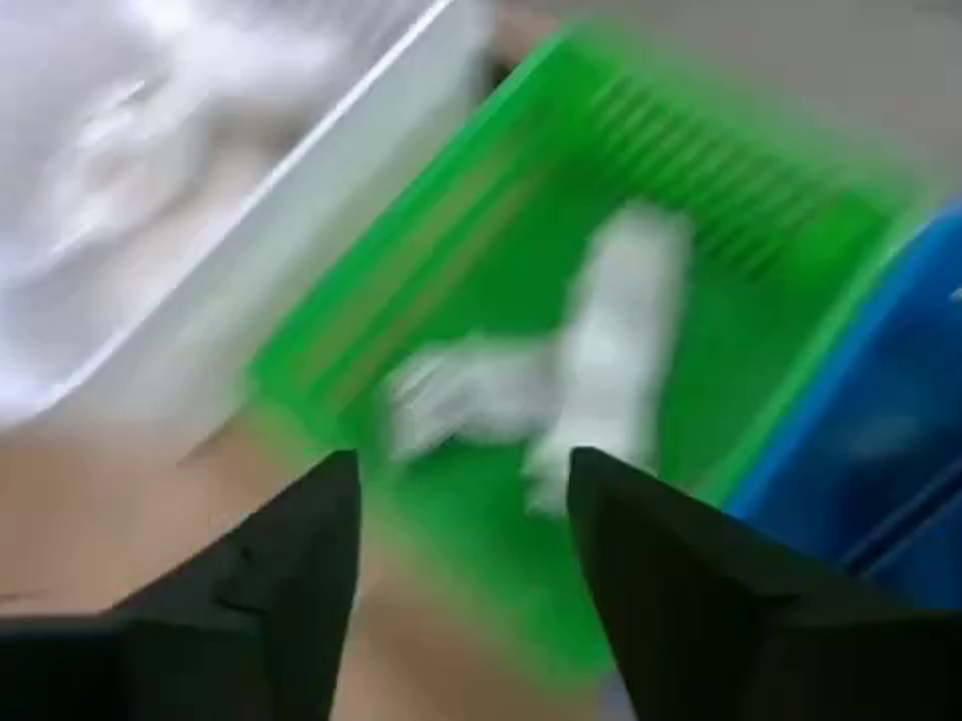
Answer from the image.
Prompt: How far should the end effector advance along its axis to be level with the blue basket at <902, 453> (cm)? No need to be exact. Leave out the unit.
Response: 7

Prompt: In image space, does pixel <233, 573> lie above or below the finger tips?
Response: below

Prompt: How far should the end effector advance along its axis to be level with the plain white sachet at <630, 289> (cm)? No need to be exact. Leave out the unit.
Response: 9

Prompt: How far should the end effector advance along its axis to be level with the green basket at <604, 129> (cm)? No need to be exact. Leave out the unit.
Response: 13

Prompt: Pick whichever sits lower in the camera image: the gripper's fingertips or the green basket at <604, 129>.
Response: the gripper's fingertips

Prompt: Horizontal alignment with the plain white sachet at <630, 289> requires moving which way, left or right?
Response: right

